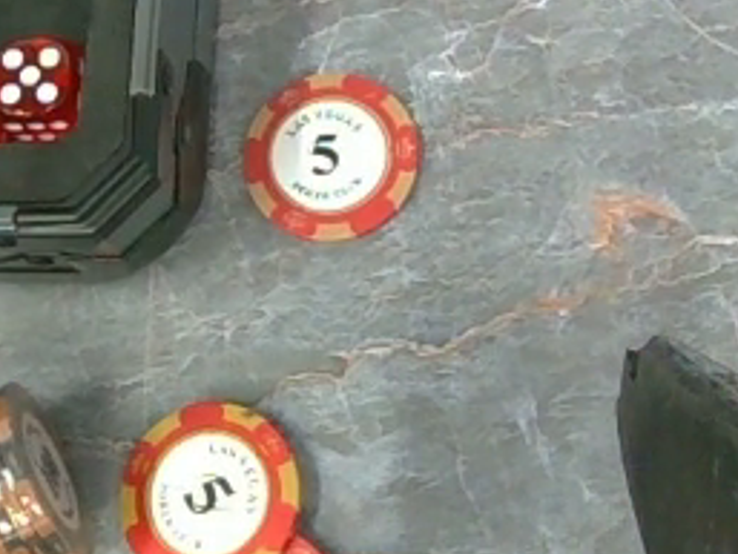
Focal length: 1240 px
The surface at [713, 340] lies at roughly 0.27 m from the camera.
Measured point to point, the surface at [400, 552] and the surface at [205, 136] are 0.10 m apart.
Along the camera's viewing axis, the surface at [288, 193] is 0.28 m out.
